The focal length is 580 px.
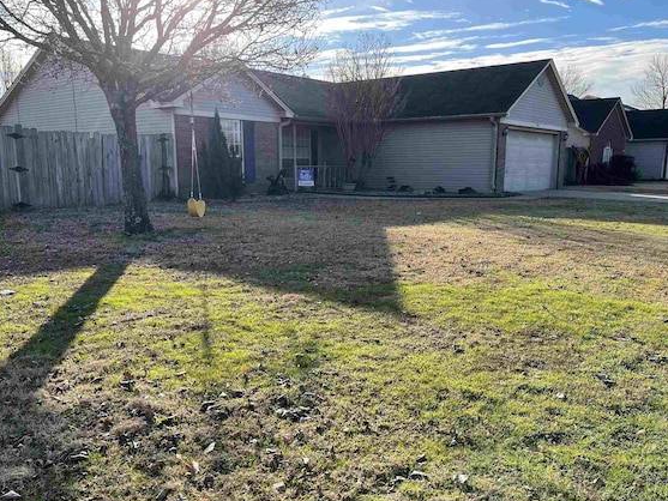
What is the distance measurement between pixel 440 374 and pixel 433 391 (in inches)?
11.4

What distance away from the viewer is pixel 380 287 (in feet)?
20.7

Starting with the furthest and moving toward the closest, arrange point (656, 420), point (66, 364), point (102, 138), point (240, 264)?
point (102, 138)
point (240, 264)
point (66, 364)
point (656, 420)

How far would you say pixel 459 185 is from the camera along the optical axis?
22.2m

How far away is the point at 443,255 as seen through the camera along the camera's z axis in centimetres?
820

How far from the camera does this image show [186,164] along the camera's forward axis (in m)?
17.5

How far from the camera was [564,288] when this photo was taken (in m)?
6.39

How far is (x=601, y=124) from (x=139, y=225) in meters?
28.3

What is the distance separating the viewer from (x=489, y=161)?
21.5 metres

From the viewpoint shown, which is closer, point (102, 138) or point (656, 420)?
point (656, 420)

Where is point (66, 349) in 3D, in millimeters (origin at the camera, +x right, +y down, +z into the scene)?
(-1966, 728, 4241)

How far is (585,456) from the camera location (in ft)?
9.64

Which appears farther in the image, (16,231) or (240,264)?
(16,231)

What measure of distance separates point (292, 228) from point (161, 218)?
2.96m

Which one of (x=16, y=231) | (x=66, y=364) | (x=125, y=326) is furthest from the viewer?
(x=16, y=231)

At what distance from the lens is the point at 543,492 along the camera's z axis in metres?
2.63

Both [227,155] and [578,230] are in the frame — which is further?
[227,155]

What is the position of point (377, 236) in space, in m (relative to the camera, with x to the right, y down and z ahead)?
(0.75, -0.24, 10.04)

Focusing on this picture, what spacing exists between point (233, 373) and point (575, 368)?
2.41 meters

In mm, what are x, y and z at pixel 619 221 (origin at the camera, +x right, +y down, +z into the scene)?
(6286, -645, 12704)

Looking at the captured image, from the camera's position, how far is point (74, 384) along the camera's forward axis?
3648 mm

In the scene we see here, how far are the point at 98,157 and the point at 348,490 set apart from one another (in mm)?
13396

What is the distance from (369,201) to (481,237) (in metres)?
8.04
